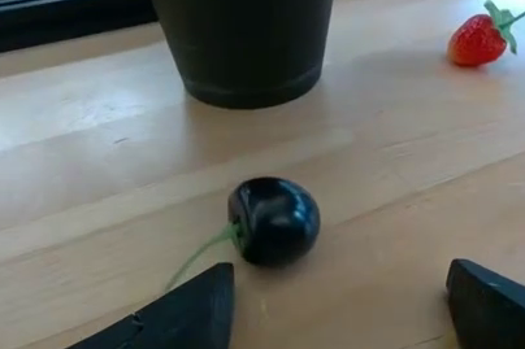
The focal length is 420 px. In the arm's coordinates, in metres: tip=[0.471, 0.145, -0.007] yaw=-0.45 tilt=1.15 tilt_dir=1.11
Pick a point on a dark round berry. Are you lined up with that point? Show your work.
Dark round berry: at (274, 219)
Where the gripper would land if it went straight down: (330, 297)
Offset right in the picture ~ -0.015 m
Offset up in the picture ~ 0.014 m
Picture right, in the arm's axes = (cos(yaw), sin(yaw)) = (cos(-0.45), sin(-0.45)) = (0.900, -0.435)
Picture up, in the arm's axes = (-sin(yaw), cos(yaw)) = (0.435, 0.900)
Move = offset right * picture right + offset up * picture up = -0.015 * (0.900, -0.435) + 0.014 * (0.435, 0.900) = (-0.007, 0.019) m
Goal = tip + move = (0.471, 0.145) + (-0.007, 0.019) = (0.464, 0.164) m
Length of the move = sqrt((-0.007)**2 + 0.019**2) = 0.02025 m
Lined up (within 0.02 m)? 0.02025 >= 0.02, so no
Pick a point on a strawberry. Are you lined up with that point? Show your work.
Strawberry: at (478, 40)
Where the gripper would land if it went straight down: (330, 297)
Offset right in the picture ~ 0.079 m
Offset up in the picture ~ 0.139 m
Picture right, in the arm's axes = (cos(yaw), sin(yaw)) = (cos(-0.45), sin(-0.45)) = (0.900, -0.435)
Picture up, in the arm's axes = (-sin(yaw), cos(yaw)) = (0.435, 0.900)
Move = offset right * picture right + offset up * picture up = 0.079 * (0.900, -0.435) + 0.139 * (0.435, 0.900) = (0.132, 0.091) m
Goal = tip + move = (0.471, 0.145) + (0.132, 0.091) = (0.603, 0.236) m
Length of the move = sqrt(0.132**2 + 0.091**2) = 0.160 m
Lined up (within 0.02 m)? 0.160 >= 0.02, so no
